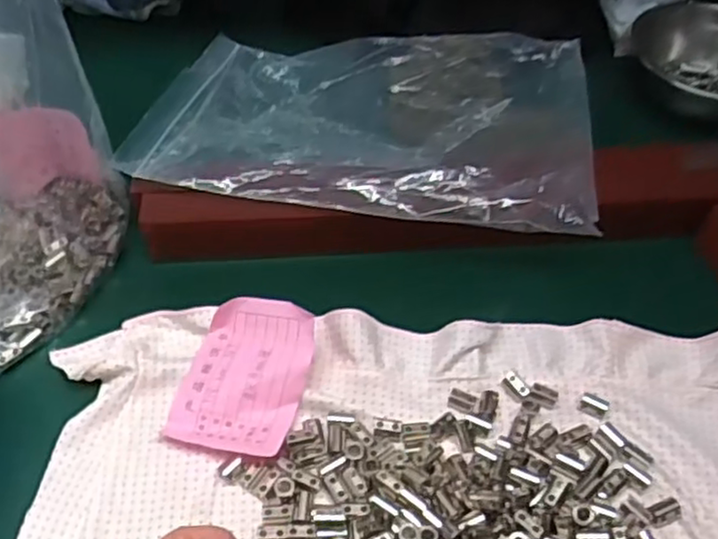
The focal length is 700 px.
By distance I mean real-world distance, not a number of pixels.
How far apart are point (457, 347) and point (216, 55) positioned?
29.7cm

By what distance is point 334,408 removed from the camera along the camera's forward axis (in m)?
0.37

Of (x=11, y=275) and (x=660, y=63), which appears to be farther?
(x=660, y=63)

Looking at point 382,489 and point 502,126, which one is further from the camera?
point 502,126

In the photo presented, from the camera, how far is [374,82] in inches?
20.61

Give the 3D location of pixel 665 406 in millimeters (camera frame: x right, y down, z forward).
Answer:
(166, 74, 381)

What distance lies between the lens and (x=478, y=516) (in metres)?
0.33

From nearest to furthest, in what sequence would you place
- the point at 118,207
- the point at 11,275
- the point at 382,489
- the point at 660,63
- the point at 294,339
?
the point at 382,489, the point at 294,339, the point at 11,275, the point at 118,207, the point at 660,63

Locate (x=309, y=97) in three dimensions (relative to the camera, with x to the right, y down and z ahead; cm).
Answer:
(-3.7, -12.9, 52.8)

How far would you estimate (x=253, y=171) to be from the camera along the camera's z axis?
1.397ft

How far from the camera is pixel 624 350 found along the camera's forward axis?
1.323 feet

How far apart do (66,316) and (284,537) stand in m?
0.19

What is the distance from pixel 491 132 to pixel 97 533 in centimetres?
33.0

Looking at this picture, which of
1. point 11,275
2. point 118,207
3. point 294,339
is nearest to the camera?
point 294,339

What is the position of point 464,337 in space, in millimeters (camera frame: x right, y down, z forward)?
(59, 38, 389)

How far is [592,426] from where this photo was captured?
0.37 metres

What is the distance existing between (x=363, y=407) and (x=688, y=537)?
169 millimetres

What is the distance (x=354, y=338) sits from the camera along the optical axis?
15.33 inches

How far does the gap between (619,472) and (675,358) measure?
8.9 cm

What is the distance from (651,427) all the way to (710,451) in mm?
30

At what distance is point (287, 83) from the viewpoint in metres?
0.54

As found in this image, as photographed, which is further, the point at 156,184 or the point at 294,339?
the point at 156,184

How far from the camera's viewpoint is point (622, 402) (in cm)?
38.2
